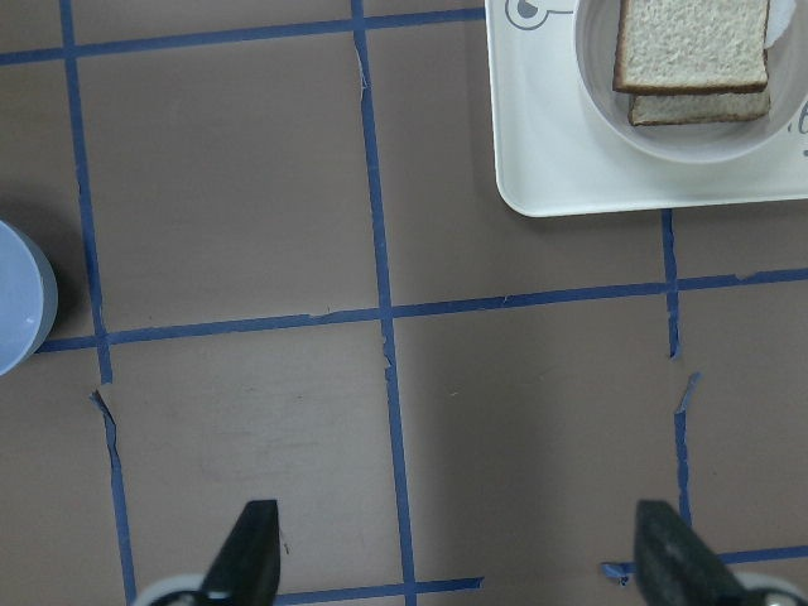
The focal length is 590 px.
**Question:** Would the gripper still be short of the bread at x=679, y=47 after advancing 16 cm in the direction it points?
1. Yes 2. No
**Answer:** 1.

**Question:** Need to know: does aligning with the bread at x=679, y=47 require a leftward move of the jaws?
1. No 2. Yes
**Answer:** 1.

